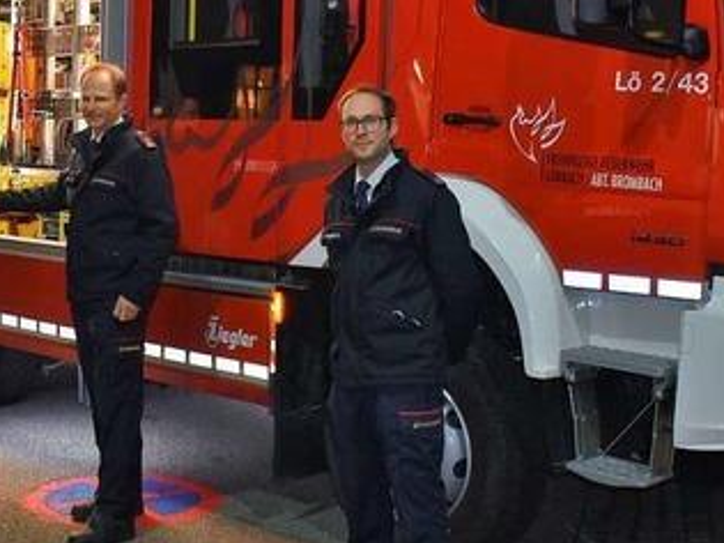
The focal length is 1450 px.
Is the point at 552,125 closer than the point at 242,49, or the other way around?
the point at 552,125

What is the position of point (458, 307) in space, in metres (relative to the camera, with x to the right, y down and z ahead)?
(0.29, 0.11, 4.41)

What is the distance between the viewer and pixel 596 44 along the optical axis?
4.88 metres

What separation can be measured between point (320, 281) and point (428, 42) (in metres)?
1.01

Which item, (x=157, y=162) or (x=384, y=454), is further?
(x=157, y=162)

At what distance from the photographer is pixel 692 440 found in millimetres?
4626

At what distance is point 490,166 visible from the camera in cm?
515

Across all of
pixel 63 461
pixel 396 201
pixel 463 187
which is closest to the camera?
pixel 396 201

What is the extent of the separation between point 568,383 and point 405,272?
0.84 meters

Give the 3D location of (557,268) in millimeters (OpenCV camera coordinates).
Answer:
(673, -13, 5022)

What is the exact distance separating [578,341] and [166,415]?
12.3 ft

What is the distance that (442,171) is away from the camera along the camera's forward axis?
5.26 m

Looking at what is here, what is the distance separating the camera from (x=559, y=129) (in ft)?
16.3

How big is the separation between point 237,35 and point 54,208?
1.06m

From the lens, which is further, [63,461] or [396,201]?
[63,461]

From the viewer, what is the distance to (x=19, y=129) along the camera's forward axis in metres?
7.47

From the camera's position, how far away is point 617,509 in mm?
6365

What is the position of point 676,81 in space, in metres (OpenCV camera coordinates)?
(1.02, -0.61, 4.69)

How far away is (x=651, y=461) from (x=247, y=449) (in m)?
3.03

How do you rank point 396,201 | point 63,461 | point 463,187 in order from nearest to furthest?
1. point 396,201
2. point 463,187
3. point 63,461

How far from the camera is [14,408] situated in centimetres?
826

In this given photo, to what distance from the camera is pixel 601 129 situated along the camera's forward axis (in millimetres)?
4876

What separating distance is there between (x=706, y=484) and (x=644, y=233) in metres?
1.02
